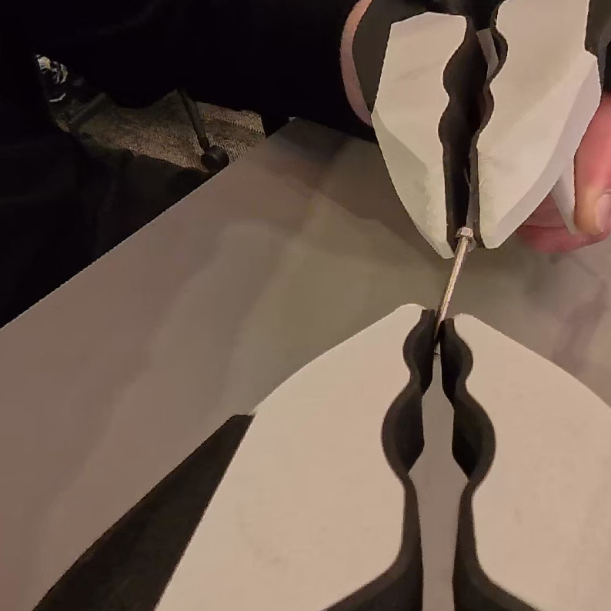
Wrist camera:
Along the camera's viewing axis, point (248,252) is 32.5 cm out.
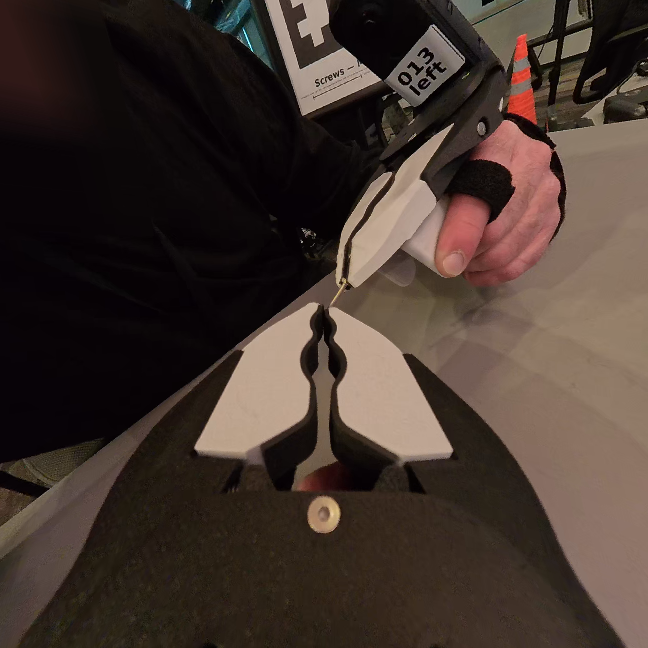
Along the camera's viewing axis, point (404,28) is 15.1 cm out.
